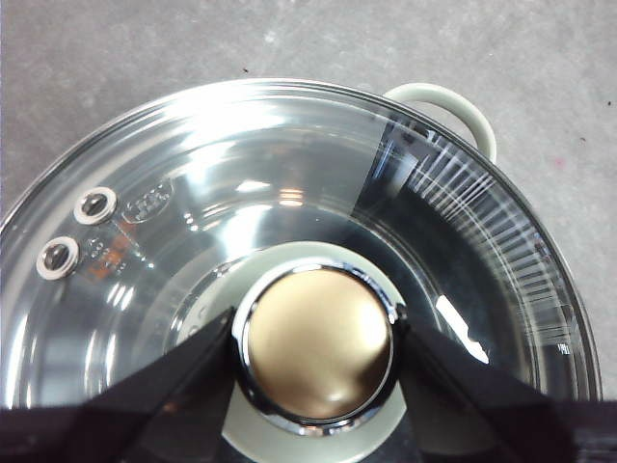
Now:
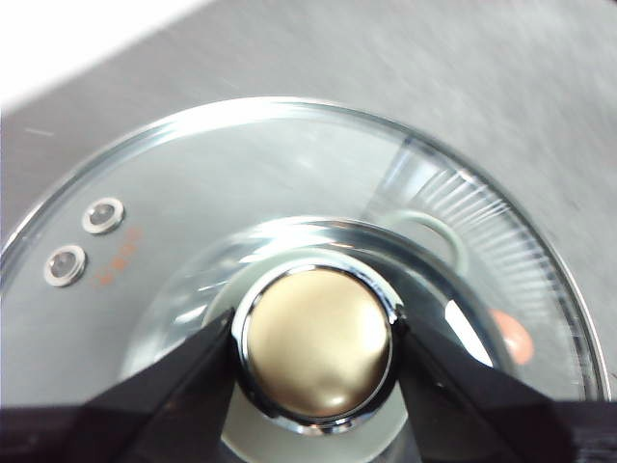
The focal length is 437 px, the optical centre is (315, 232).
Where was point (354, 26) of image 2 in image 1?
out of view
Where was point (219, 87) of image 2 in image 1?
out of view
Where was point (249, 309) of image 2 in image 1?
moved
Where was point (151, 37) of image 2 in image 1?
out of view
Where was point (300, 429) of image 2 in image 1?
moved
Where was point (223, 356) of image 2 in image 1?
on the gripper
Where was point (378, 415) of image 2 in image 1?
moved
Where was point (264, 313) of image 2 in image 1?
moved
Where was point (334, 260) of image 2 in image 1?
moved
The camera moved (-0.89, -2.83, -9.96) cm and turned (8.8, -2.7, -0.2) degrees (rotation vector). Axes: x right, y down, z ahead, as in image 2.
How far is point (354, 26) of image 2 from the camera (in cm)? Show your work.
Same point in image 1: out of view, so can't triangulate
Depth ≈ 60.7 cm
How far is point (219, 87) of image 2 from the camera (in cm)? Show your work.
Same point in image 1: out of view, so can't triangulate
Depth ≈ 54.0 cm
